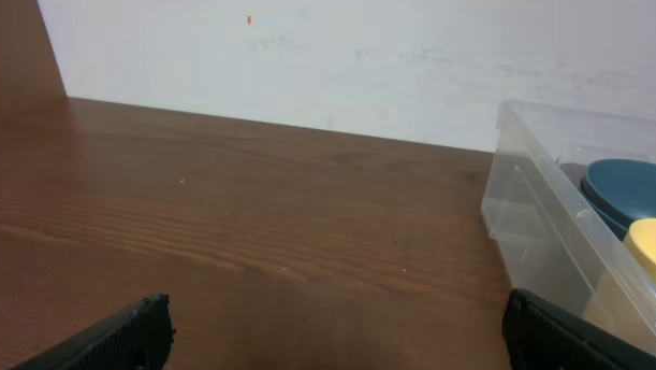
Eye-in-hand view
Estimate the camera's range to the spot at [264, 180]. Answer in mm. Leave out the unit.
461
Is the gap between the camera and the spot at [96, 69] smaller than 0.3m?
No
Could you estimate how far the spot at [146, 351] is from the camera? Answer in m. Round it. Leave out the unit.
0.08
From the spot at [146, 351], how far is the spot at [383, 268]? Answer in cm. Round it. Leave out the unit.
28
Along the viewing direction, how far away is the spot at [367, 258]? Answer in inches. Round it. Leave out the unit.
14
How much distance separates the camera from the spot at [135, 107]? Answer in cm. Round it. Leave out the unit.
63
